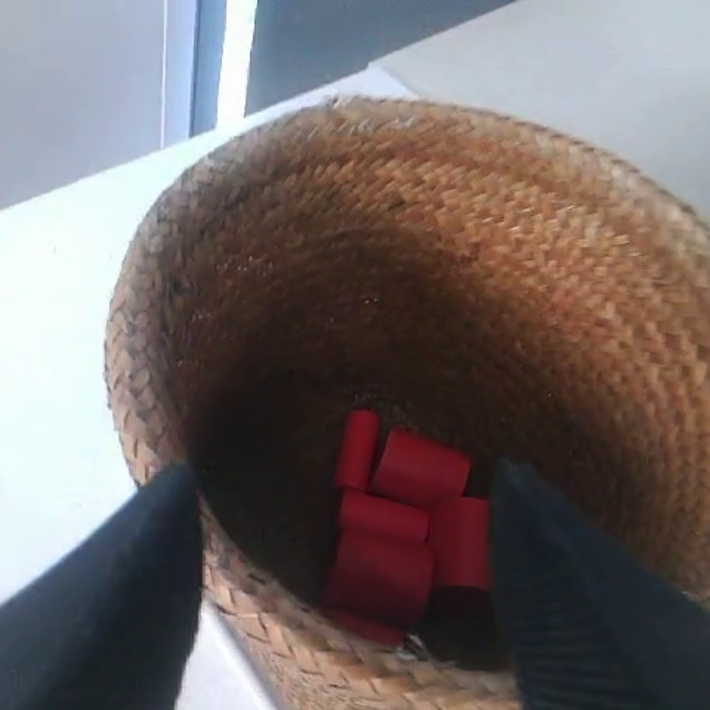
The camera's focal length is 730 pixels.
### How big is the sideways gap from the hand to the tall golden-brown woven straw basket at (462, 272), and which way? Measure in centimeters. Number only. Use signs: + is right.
6.8

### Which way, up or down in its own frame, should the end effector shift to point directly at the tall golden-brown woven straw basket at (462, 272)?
down

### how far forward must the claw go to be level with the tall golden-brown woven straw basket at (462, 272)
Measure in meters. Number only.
0.288

